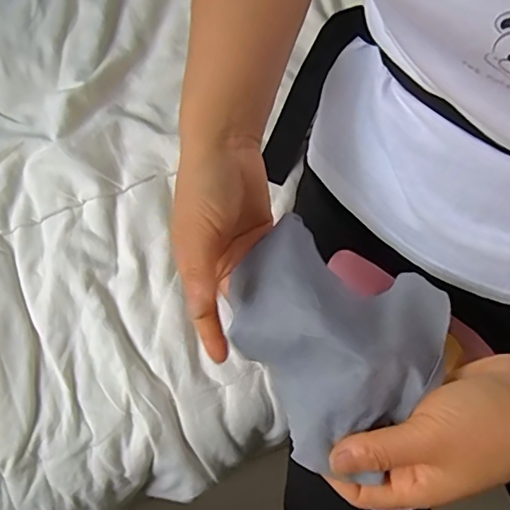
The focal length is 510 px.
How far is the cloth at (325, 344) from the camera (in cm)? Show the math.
Edge pixels: (249, 252), (410, 414)
Real span: about 13.3 cm
Span in the image = sqrt((410 - 249)^2 + (414 - 252)^2) = 228 px
Depth = focal length * real span / span in the image = 510 * 13.3 / 228 = 29.8 cm
